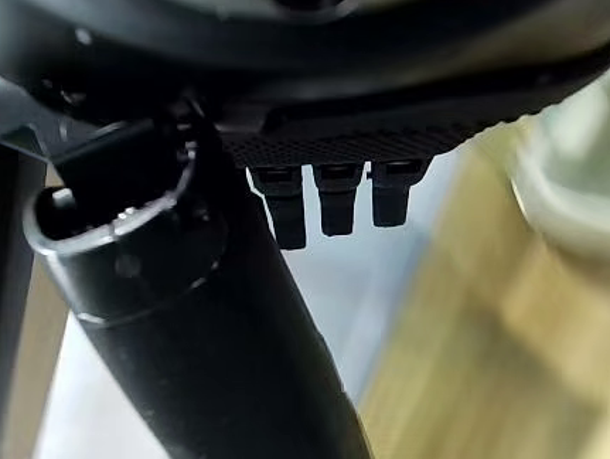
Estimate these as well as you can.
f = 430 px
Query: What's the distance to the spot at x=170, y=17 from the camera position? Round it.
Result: 5 centimeters.
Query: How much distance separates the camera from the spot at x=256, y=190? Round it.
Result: 12 centimeters.
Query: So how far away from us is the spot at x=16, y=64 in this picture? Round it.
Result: 5 centimeters.
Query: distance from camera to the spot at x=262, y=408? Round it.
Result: 7 centimeters.
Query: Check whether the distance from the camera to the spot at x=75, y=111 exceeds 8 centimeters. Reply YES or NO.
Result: NO.
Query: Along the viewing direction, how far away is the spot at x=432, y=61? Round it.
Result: 5 centimeters.
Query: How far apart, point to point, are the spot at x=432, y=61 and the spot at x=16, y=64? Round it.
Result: 5 centimeters.
